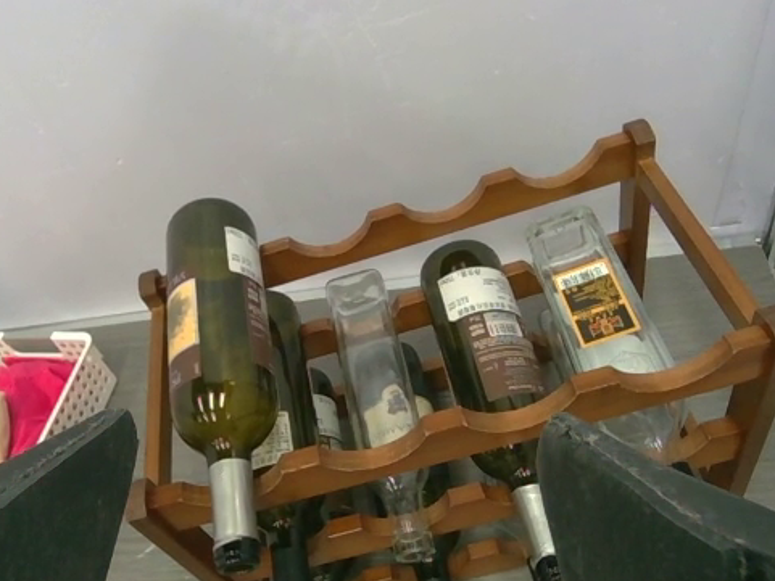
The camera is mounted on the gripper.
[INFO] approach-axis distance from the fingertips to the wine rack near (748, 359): 17.7 cm
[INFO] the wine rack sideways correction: Right by 24.8 cm
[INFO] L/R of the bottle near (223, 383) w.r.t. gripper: Left
